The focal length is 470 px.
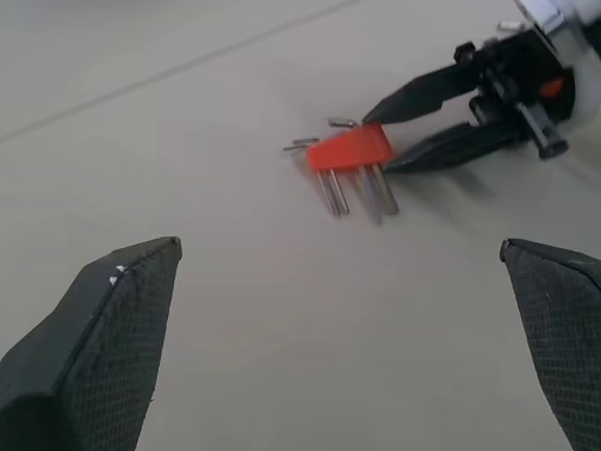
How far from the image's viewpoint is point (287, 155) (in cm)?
26.4

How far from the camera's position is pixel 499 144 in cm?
25.5

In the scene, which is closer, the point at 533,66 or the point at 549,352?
the point at 549,352

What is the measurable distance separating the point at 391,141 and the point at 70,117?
18.7cm

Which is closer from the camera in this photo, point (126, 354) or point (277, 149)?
point (126, 354)

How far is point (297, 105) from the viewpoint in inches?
11.43

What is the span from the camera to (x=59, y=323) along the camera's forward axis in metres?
0.064

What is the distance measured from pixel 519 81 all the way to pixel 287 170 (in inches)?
5.16

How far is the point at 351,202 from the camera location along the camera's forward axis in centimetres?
24.6

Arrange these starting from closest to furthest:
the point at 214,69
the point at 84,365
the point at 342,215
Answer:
the point at 84,365 < the point at 342,215 < the point at 214,69

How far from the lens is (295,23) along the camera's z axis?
35.3 centimetres

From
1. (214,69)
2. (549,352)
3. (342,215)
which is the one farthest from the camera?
(214,69)

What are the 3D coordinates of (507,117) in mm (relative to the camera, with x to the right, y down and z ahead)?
(112, -59, 256)

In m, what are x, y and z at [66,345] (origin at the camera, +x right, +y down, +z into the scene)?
(-0.030, 0.015, 0.060)

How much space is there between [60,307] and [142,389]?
0.020 meters

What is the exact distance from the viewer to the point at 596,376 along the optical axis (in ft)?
0.234

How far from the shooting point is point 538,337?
90mm

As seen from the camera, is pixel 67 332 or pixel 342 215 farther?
pixel 342 215

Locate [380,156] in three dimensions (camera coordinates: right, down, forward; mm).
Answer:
(44, -38, 261)

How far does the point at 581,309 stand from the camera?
7.5 cm

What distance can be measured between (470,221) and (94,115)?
0.717 ft

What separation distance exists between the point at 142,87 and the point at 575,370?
28.0 centimetres

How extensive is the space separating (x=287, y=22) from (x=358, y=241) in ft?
0.676
